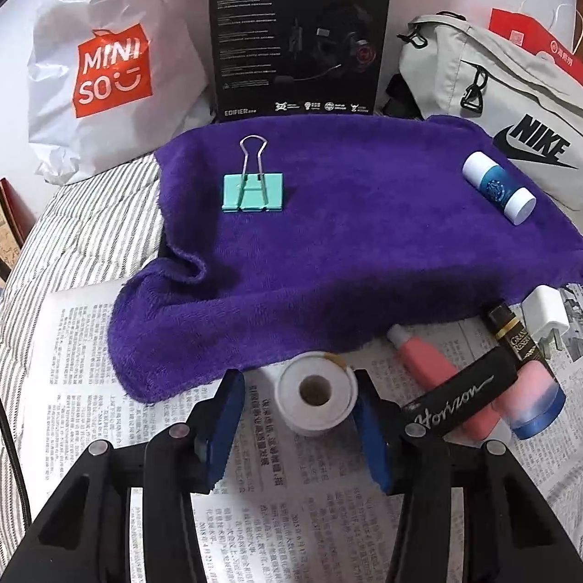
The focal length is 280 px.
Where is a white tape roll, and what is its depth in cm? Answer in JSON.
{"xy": [317, 386], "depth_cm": 10.1}
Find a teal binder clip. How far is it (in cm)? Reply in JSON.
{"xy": [258, 191], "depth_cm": 18.3}
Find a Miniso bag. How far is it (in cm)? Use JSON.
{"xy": [135, 104], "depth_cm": 19.3}
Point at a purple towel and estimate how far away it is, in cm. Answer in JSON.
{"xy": [381, 235], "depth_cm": 17.6}
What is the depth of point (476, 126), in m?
0.237
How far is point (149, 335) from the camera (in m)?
0.103
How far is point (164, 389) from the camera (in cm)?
11.8
